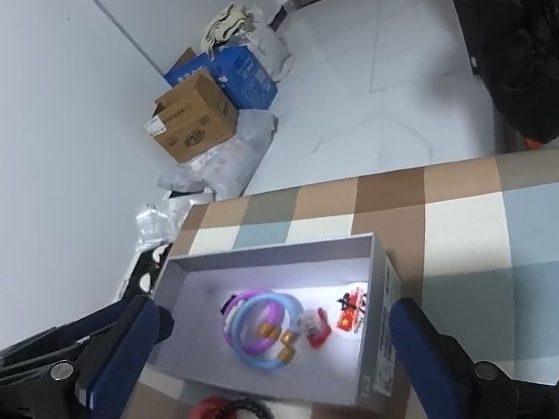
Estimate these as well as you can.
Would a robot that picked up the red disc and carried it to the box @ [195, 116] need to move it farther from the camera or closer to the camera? farther
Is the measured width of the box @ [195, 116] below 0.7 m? yes
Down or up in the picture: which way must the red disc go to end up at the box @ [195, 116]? up
